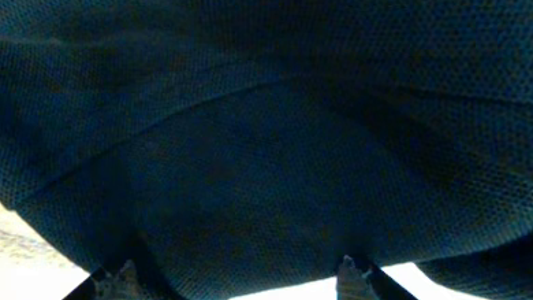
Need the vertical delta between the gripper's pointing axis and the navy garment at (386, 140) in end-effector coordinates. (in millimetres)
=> up: 27 mm
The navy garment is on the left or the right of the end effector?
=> right
